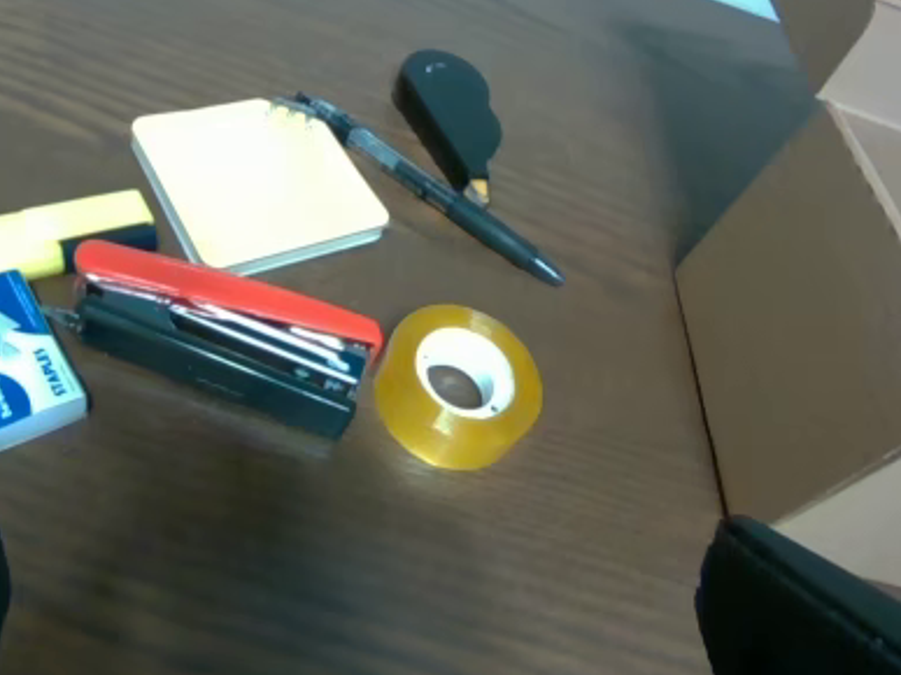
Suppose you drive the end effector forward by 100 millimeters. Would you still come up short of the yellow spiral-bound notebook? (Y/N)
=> Y
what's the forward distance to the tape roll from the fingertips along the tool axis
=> 159 millimeters or so.
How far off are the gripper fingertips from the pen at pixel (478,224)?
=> Estimated at 242 millimeters.
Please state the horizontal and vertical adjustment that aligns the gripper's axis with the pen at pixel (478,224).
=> Shift 56 millimeters right and 46 millimeters down.
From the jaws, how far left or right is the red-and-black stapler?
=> Estimate: 32 millimeters left.
